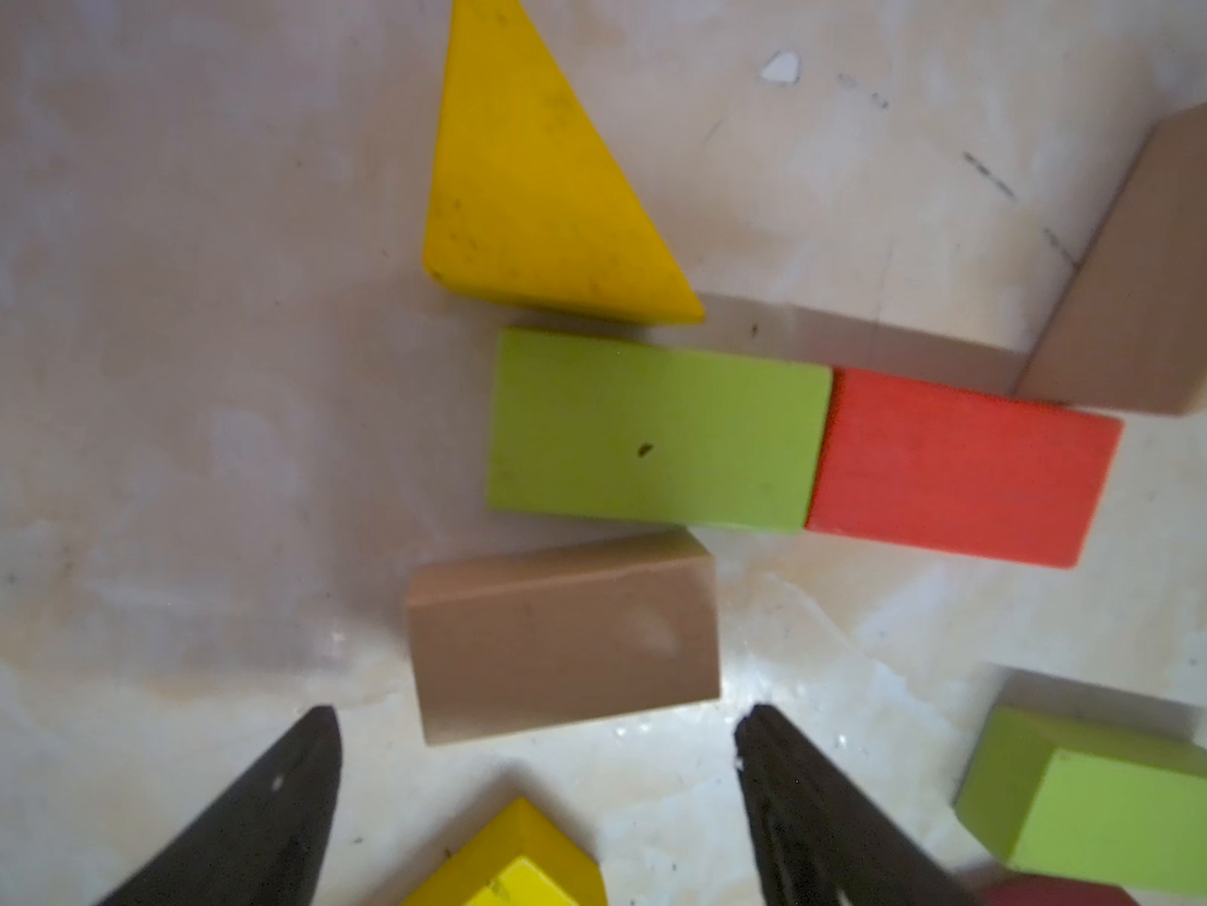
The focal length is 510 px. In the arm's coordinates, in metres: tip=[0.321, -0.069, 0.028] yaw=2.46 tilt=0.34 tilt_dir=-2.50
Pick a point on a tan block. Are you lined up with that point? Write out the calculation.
Tan block: pixel (558, 635)
Where the gripper would land: (538, 720)
Gap right in the picture ≈ 0.004 m
Gap up in the picture ≈ 0.017 m
Picture right, in the arm's axes = (cos(yaw), sin(yaw)) = (cos(2.46), sin(2.46)) = (-0.777, 0.630)
Picture up, in the arm's axes = (-sin(yaw), cos(yaw)) = (-0.630, -0.777)
Move = gap right × picture right + gap up × picture up = 0.004 × (-0.777, 0.630) + 0.017 × (-0.630, -0.777) = (-0.014, -0.011) m
New position = tip + move = (0.321, -0.069) + (-0.014, -0.011) = (0.307, -0.080) m
Length of the move = √((-0.014)² + (-0.011)²) = 0.018 m
Lined up (within 0.02 m)? 0.018 < 0.02, so yes
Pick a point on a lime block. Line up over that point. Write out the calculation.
Lime block: pixel (655, 432)
Where the gripper would land: (538, 720)
Gap right in the picture ≈ 0.021 m
Gap up in the picture ≈ 0.053 m
Picture right, in the arm's axes = (cos(yaw), sin(yaw)) = (cos(2.46), sin(2.46)) = (-0.777, 0.630)
Picture up, in the arm's axes = (-sin(yaw), cos(yaw)) = (-0.630, -0.777)
Move = gap right × picture right + gap up × picture up = 0.021 × (-0.777, 0.630) + 0.053 × (-0.630, -0.777) = (-0.050, -0.028) m
New position = tip + move = (0.321, -0.069) + (-0.050, -0.028) = (0.271, -0.097) m
Length of the move = √((-0.050)² + (-0.028)²) = 0.057 m
Lined up before moving (within 0.02 m)? 0.057 ≥ 0.02, so no
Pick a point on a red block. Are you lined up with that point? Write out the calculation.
Red block: pixel (961, 469)
Where the gripper would land: (538, 720)
Gap right in the picture ≈ 0.080 m
Gap up in the picture ≈ 0.046 m
Picture right, in the arm's axes = (cos(yaw), sin(yaw)) = (cos(2.46), sin(2.46)) = (-0.777, 0.630)
Picture up, in the arm's axes = (-sin(yaw), cos(yaw)) = (-0.630, -0.777)
Move = gap right × picture right + gap up × picture up = 0.080 × (-0.777, 0.630) + 0.046 × (-0.630, -0.777) = (-0.091, 0.015) m
New position = tip + move = (0.321, -0.069) + (-0.091, 0.015) = (0.230, -0.054) m
Length of the move = √((-0.091)² + 0.015²) = 0.092 m
Lined up (within 0.02 m)? 0.092 ≥ 0.02, so no
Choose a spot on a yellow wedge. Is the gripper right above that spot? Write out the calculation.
Yellow wedge: pixel (527, 180)
Where the gripper would land: (538, 720)
Gap right in the picture ≈ -0.002 m
Gap up in the picture ≈ 0.087 m
Picture right, in the arm's axes = (cos(yaw), sin(yaw)) = (cos(2.46), sin(2.46)) = (-0.777, 0.630)
Picture up, in the arm's axes = (-sin(yaw), cos(yaw)) = (-0.630, -0.777)
Move = gap right × picture right + gap up × picture up = -0.002 × (-0.777, 0.630) + 0.087 × (-0.630, -0.777) = (-0.053, -0.069) m
New position = tip + move = (0.321, -0.069) + (-0.053, -0.069) = (0.268, -0.138) m
Length of the move = √((-0.053)² + (-0.069)²) = 0.087 m
Lined up (within 0.02 m)? 0.087 ≥ 0.02, so no
